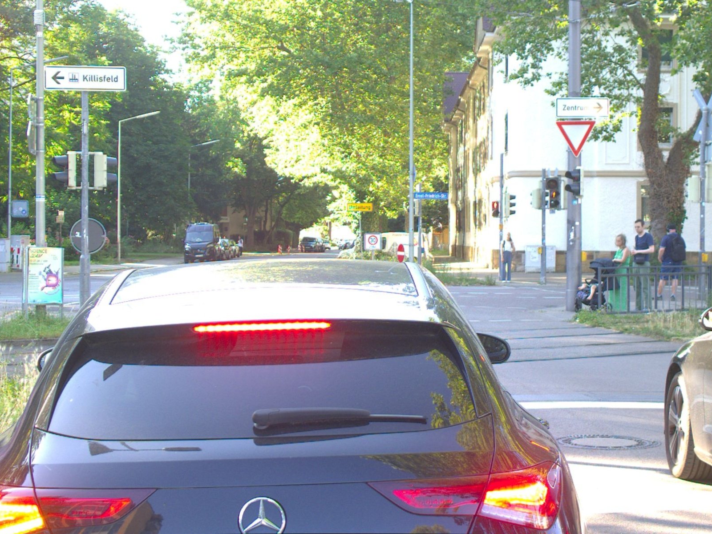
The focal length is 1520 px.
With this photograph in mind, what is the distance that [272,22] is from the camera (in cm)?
6185

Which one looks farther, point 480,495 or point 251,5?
point 251,5

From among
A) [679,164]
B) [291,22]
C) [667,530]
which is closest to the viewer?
[667,530]

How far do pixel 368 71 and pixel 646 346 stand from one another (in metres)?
42.2

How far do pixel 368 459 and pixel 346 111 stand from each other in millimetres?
62738

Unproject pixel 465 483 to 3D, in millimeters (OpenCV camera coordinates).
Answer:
(267, 523, 3725)

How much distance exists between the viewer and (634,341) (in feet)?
74.5

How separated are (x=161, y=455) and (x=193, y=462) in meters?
0.14

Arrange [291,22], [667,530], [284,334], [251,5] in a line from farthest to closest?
[251,5]
[291,22]
[667,530]
[284,334]

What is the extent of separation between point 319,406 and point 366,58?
57.1 meters

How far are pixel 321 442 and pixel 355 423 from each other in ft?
0.41

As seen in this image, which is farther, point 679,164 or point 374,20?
point 374,20

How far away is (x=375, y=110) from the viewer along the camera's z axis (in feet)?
208

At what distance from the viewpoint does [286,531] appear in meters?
3.62

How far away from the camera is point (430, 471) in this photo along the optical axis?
373 centimetres

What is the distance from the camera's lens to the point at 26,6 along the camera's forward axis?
209ft

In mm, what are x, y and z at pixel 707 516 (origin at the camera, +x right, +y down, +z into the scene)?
(1884, 1331, 8202)

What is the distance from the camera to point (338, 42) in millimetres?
62129

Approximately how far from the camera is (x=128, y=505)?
11.9 ft

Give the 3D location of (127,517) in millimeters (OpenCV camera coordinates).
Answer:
(-549, 599, 3662)

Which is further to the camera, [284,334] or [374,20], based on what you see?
[374,20]

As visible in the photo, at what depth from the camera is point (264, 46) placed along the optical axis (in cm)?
6682

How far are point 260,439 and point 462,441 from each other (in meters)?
0.52
